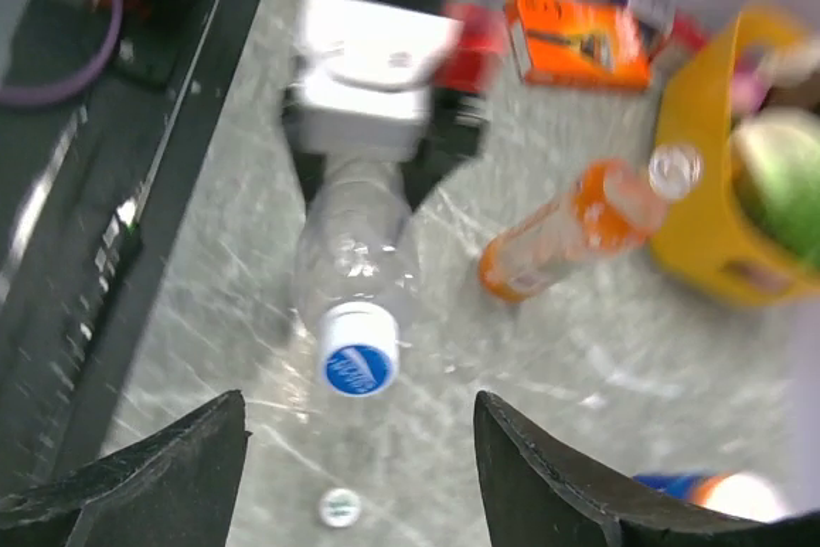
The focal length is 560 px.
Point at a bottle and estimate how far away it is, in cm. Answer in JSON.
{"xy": [616, 206], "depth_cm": 37.2}
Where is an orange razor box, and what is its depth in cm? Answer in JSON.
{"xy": [567, 43], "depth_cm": 62.6}
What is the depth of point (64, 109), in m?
0.43
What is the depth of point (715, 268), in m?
0.58
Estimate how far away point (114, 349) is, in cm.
41.0
